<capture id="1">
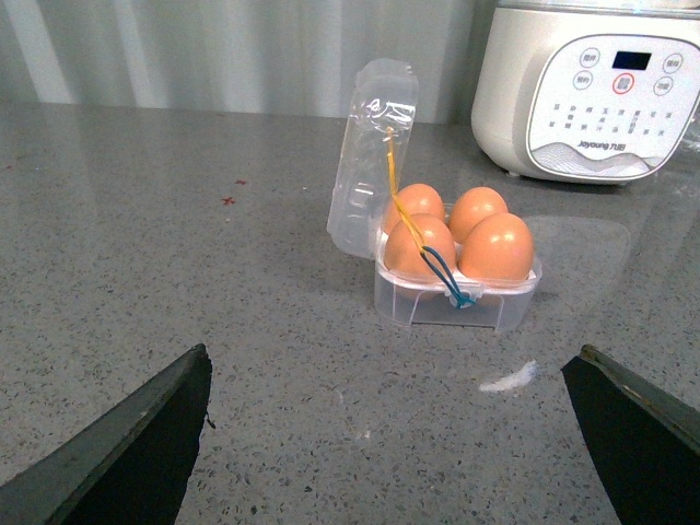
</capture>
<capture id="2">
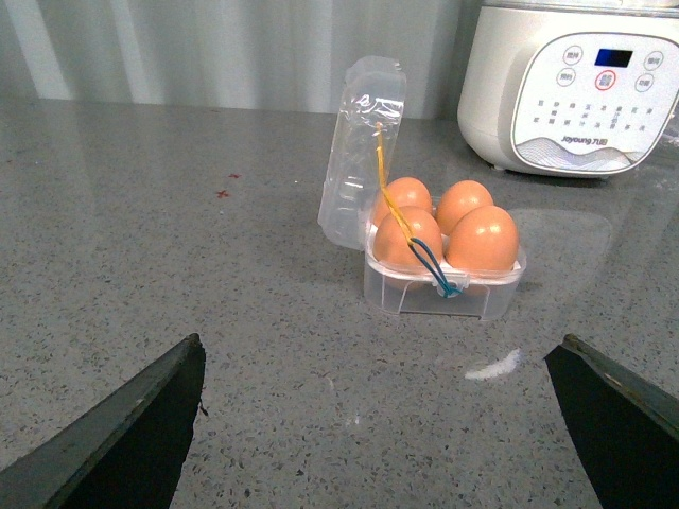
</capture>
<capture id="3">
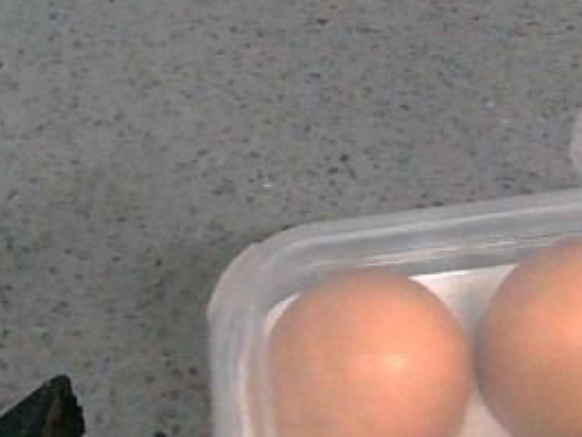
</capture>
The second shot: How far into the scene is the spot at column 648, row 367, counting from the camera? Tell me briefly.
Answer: 238 mm from the camera.
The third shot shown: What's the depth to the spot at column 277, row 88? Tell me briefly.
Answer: Somewhere near 267 mm.
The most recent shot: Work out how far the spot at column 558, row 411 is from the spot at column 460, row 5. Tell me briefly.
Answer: Approximately 167 mm.
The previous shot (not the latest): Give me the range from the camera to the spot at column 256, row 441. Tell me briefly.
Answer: Close to 187 mm.
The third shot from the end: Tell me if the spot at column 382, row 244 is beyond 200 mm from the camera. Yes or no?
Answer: Yes
